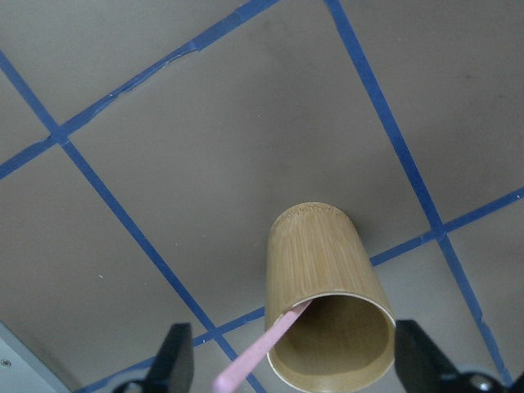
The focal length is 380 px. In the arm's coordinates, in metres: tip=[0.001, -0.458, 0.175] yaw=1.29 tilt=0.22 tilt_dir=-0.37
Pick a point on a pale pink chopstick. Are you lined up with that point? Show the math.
Pale pink chopstick: pixel (232, 377)
Spot straight below the gripper: (280, 196)
Gap right in the image: about -0.022 m
Gap up in the image: about 0.003 m
Image right, in the arm's axes = (cos(yaw), sin(yaw)) = (cos(1.29), sin(1.29)) = (0.277, 0.961)
Image up, in the arm's axes = (-sin(yaw), cos(yaw)) = (-0.961, 0.277)
Move = gap right * image right + gap up * image up = -0.022 * (0.277, 0.961) + 0.003 * (-0.961, 0.277) = (-0.009, -0.020) m
Goal = tip + move = (0.001, -0.458) + (-0.009, -0.020) = (-0.008, -0.478) m
Length of the move = sqrt((-0.009)^2 + (-0.020)^2) = 0.022 m
Lined up (within 0.02 m)? 0.022 >= 0.02, so no
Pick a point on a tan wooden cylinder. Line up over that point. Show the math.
Tan wooden cylinder: pixel (337, 348)
Spot straight below the gripper: (280, 196)
Gap right in the image: about 0.037 m
Gap up in the image: about -0.083 m
Image right, in the arm's axes = (cos(yaw), sin(yaw)) = (cos(1.29), sin(1.29)) = (0.277, 0.961)
Image up, in the arm's axes = (-sin(yaw), cos(yaw)) = (-0.961, 0.277)
Move = gap right * image right + gap up * image up = 0.037 * (0.277, 0.961) + (-0.083) * (-0.961, 0.277) = (0.090, 0.013) m
Goal = tip + move = (0.001, -0.458) + (0.090, 0.013) = (0.091, -0.445) m
Length of the move = sqrt(0.090^2 + 0.013^2) = 0.091 m
Lined up before moving (within 0.02 m)? 0.091 >= 0.02, so no
